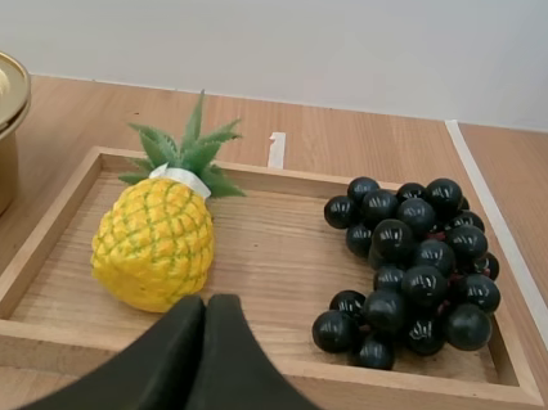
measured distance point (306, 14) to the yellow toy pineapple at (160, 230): 28.2 centimetres
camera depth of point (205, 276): 25.1 centimetres
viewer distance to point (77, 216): 31.2 centimetres
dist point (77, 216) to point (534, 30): 40.0 centimetres
